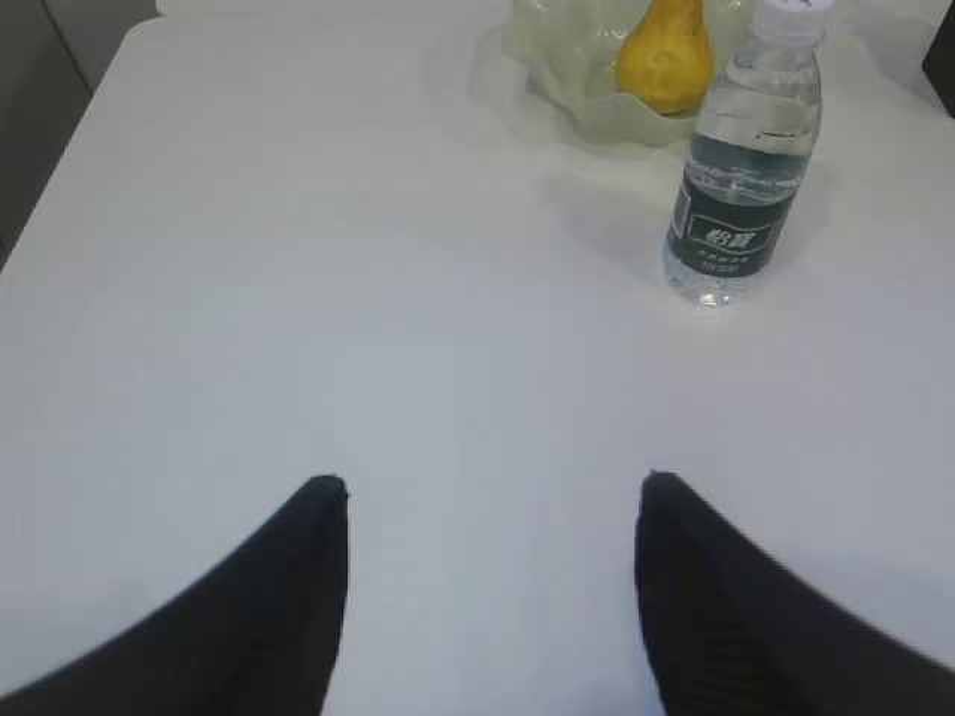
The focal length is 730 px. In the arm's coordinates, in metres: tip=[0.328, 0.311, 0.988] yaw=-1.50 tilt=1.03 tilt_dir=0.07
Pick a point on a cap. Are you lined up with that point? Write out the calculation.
Cap: pixel (800, 30)
Spot straight below the gripper: below the image
Offset right in the image ≈ 0.131 m
Offset up in the image ≈ 0.241 m
Image right, in the arm's axes = (cos(yaw), sin(yaw)) = (cos(-1.50), sin(-1.50)) = (0.071, -0.997)
Image up, in the arm's axes = (-sin(yaw), cos(yaw)) = (0.997, 0.071)
Move = offset right * image right + offset up * image up = 0.131 * (0.071, -0.997) + 0.241 * (0.997, 0.071) = (0.250, -0.113) m
New position = tip + move = (0.328, 0.311) + (0.250, -0.113) = (0.578, 0.198) m
Distance to move = sqrt(0.250^2 + (-0.113)^2) = 0.274 m
Lined up (within 0.02 m)? 0.274 >= 0.02, so no
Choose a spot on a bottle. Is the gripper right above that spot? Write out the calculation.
Bottle: pixel (761, 112)
Spot straight below the gripper: below the image
Offset right in the image ≈ 0.126 m
Offset up in the image ≈ 0.239 m
Image right, in the arm's axes = (cos(yaw), sin(yaw)) = (cos(-1.50), sin(-1.50)) = (0.071, -0.997)
Image up, in the arm's axes = (-sin(yaw), cos(yaw)) = (0.997, 0.071)
Move = offset right * image right + offset up * image up = 0.126 * (0.071, -0.997) + 0.239 * (0.997, 0.071) = (0.247, -0.109) m
New position = tip + move = (0.328, 0.311) + (0.247, -0.109) = (0.575, 0.202) m
Distance to move = sqrt(0.247^2 + (-0.109)^2) = 0.270 m
Lined up (within 0.02 m)? 0.270 >= 0.02, so no
